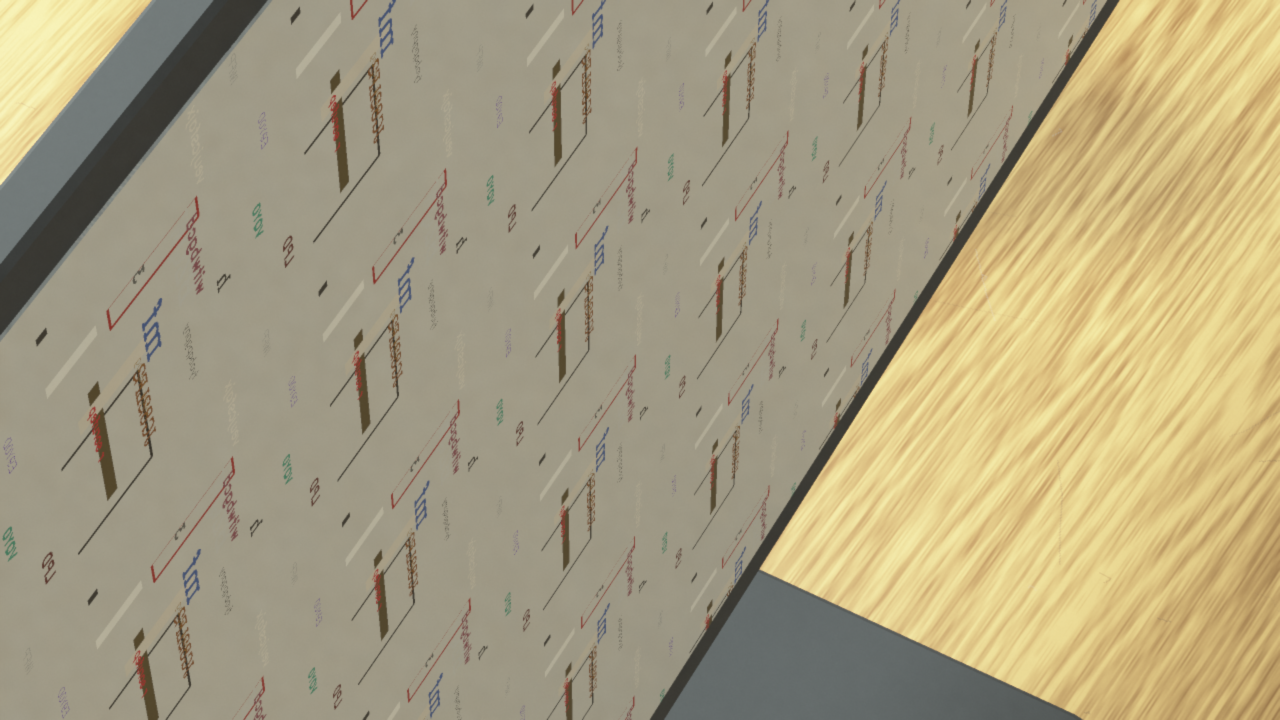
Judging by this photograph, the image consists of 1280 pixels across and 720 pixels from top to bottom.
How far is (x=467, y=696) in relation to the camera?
686 mm

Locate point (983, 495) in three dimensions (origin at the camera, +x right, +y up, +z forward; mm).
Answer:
(83, -33, 975)

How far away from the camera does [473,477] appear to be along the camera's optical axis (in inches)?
25.21

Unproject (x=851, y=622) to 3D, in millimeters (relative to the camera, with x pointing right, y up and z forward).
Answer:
(49, -61, 942)

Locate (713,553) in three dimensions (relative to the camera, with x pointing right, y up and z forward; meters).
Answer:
(0.015, -0.038, 0.797)

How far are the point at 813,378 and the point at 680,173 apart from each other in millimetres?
145

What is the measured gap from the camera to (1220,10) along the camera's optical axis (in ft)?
3.50

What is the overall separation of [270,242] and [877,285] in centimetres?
31.9

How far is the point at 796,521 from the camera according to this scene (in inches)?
38.21

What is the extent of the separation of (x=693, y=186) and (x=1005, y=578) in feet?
0.98

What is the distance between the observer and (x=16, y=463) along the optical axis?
481mm

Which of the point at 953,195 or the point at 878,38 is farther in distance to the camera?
the point at 953,195

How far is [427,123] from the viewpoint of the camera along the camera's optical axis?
0.56 m

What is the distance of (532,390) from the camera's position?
0.65 m

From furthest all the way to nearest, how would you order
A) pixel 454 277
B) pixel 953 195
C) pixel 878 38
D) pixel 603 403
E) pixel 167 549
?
pixel 953 195, pixel 878 38, pixel 603 403, pixel 454 277, pixel 167 549

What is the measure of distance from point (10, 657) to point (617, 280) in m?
0.19

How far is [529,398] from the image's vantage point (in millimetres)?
650

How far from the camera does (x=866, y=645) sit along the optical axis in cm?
93.8

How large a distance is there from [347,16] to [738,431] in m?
0.27

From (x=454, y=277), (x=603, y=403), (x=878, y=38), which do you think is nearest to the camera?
(x=454, y=277)

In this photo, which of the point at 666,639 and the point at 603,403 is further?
the point at 666,639

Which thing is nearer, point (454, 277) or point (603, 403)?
point (454, 277)

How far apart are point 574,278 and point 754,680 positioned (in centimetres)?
30.2
